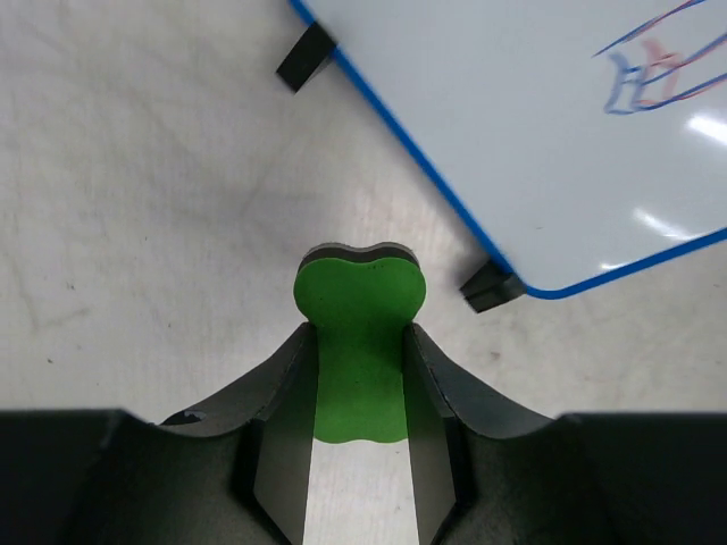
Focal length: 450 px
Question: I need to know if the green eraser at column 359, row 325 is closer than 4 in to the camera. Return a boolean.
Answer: False

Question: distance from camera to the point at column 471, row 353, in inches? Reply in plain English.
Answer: From the lens, the point at column 471, row 353 is about 10.7 in away.

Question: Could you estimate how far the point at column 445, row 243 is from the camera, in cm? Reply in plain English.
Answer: Relative to the camera, the point at column 445, row 243 sits at a depth of 25.2 cm.

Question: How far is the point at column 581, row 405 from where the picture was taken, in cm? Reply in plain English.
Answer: The depth of the point at column 581, row 405 is 29.2 cm.

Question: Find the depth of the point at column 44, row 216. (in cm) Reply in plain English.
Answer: The camera is separated from the point at column 44, row 216 by 21.9 cm.

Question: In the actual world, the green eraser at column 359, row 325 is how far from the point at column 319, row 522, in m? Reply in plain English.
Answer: Measured in 3D, the distance from the green eraser at column 359, row 325 to the point at column 319, row 522 is 0.205 m.

